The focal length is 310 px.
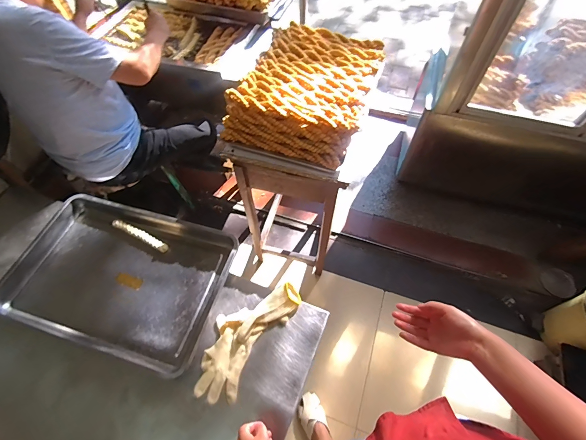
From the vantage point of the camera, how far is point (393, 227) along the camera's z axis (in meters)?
1.700

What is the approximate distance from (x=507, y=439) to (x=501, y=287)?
134.6 cm

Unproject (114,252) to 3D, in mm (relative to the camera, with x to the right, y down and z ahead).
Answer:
(-508, 92, 881)

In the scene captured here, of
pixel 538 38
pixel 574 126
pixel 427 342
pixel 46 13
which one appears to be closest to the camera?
pixel 427 342

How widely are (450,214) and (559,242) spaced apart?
0.534 metres

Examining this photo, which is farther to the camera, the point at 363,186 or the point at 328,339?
the point at 363,186

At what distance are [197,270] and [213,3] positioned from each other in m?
1.295

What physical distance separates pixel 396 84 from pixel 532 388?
253.0 centimetres

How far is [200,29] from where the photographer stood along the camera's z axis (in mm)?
1484

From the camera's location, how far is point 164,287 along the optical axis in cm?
82.5

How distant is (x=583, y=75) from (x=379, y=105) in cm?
108.7

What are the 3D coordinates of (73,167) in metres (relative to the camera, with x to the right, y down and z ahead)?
(-0.780, -0.187, 1.101)

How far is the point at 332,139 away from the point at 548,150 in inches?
51.72

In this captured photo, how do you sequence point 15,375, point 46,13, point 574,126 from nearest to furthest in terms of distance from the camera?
point 15,375
point 46,13
point 574,126

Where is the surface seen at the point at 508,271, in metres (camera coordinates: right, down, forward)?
(1.189, 0.282, 1.707)

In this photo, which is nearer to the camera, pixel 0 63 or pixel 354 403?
pixel 0 63

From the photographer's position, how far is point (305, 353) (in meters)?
0.766

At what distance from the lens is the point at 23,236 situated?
0.883m

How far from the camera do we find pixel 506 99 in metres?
1.371

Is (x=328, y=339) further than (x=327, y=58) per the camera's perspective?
Yes

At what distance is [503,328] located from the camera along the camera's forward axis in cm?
148.5

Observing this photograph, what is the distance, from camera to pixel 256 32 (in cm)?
143.1

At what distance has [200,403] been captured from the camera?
70.0cm
